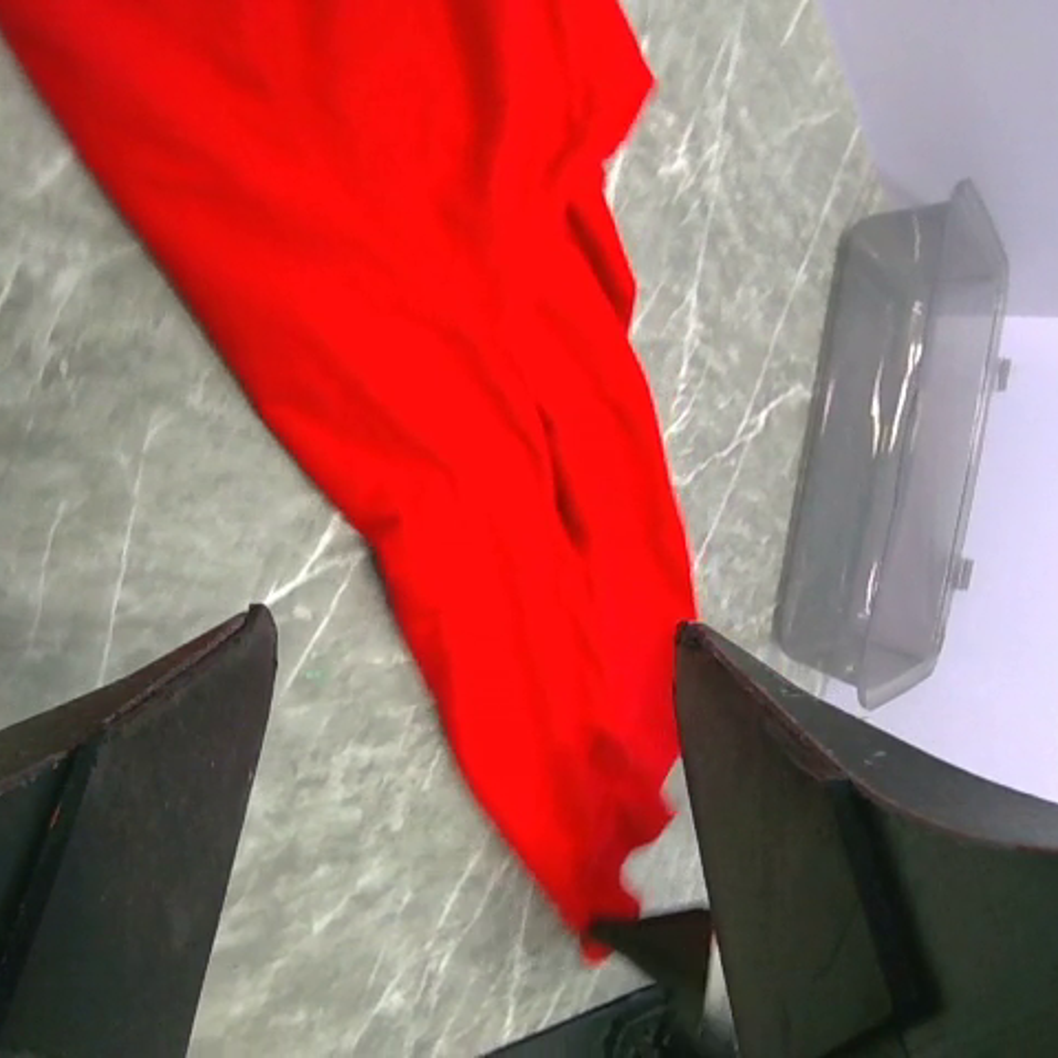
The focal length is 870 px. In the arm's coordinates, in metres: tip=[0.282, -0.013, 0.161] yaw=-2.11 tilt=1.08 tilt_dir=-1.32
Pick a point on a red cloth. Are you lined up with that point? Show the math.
Red cloth: pixel (360, 181)
Where the gripper would land if it went straight down: (53, 527)
Gap right in the picture ≈ 0.105 m
Gap up in the picture ≈ 0.105 m
Picture right, in the arm's axes = (cos(yaw), sin(yaw)) = (cos(-2.11), sin(-2.11)) = (-0.513, -0.858)
Picture up, in the arm's axes = (-sin(yaw), cos(yaw)) = (0.858, -0.513)
Move = gap right × picture right + gap up × picture up = 0.105 × (-0.513, -0.858) + 0.105 × (0.858, -0.513) = (0.036, -0.144) m
New position = tip + move = (0.282, -0.013) + (0.036, -0.144) = (0.318, -0.157) m
Length of the move = √(0.036² + (-0.144)²) = 0.148 m
Lined up (within 0.02 m)? 0.148 ≥ 0.02, so no
